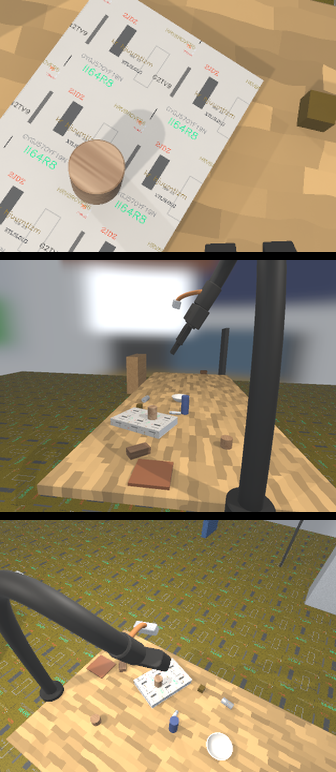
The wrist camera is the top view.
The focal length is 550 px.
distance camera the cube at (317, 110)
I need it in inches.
Around 17.1 inches.
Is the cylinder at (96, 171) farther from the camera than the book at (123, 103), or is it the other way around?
The book.
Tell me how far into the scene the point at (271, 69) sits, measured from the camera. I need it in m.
Around 0.465 meters.
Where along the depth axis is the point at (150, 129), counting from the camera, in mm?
Around 408 millimeters.
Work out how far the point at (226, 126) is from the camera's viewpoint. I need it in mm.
Around 416 millimeters.
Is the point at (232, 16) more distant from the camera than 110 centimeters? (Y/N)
N.
